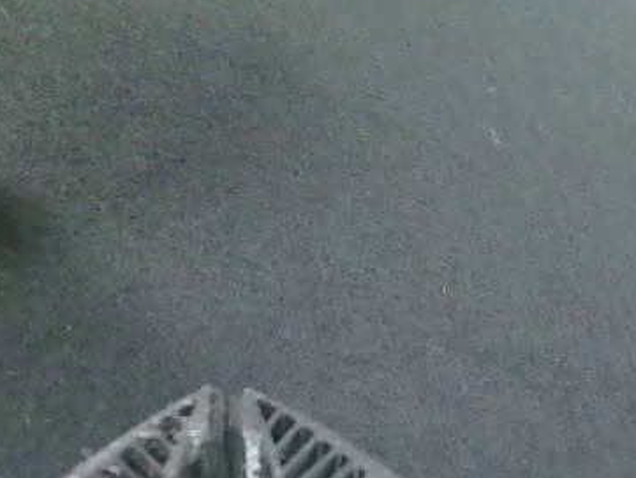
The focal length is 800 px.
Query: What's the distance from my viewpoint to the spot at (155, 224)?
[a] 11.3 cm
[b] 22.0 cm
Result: b
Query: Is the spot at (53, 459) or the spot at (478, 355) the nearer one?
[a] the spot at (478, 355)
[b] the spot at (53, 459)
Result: b
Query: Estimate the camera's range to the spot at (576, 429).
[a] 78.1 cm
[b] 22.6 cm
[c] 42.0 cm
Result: b
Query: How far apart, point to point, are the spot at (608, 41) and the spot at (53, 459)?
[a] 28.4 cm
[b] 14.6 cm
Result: a
